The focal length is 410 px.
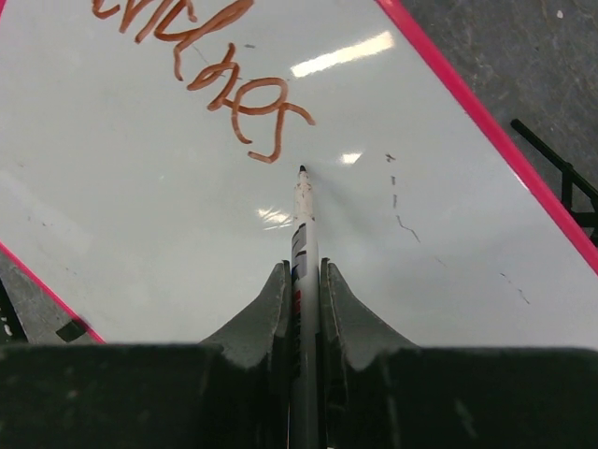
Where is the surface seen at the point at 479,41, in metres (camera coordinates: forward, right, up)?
(0.373, 0.171, 0.172)

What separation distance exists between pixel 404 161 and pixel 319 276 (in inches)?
2.72

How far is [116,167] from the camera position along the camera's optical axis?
223 mm

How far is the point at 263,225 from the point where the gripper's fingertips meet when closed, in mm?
61

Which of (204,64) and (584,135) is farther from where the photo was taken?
(584,135)

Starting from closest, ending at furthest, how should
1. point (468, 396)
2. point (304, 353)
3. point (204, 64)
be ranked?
point (468, 396), point (304, 353), point (204, 64)

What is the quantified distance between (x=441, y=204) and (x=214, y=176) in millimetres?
108

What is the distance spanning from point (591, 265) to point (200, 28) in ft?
0.616

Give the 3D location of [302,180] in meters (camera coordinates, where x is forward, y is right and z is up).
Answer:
(0.172, 0.002, 0.019)

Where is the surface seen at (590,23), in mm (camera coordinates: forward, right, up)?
(389, 291, 200)

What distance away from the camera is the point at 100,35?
19.0cm

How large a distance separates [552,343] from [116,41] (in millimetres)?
242

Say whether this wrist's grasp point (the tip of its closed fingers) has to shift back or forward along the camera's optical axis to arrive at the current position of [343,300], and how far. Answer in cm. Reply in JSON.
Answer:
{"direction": "back", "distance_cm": 4.8}

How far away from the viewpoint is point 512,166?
150 mm

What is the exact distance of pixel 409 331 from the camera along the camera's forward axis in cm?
20.1

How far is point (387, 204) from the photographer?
175 mm

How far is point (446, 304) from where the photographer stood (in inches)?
7.35

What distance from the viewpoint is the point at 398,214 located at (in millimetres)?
175

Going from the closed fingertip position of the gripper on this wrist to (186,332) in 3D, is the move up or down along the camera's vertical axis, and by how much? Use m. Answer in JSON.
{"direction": "down", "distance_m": 0.054}

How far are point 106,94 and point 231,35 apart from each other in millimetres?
77

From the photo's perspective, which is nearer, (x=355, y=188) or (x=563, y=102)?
(x=355, y=188)

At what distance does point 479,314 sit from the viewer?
0.601 ft

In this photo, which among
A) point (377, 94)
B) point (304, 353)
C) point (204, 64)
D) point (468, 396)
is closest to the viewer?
point (468, 396)

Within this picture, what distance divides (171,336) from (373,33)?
0.738ft

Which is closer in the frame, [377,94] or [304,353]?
[304,353]

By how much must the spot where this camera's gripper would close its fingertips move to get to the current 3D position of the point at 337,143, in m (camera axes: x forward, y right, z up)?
(0.022, 0.013, 0.052)

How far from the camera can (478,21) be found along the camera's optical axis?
373 mm
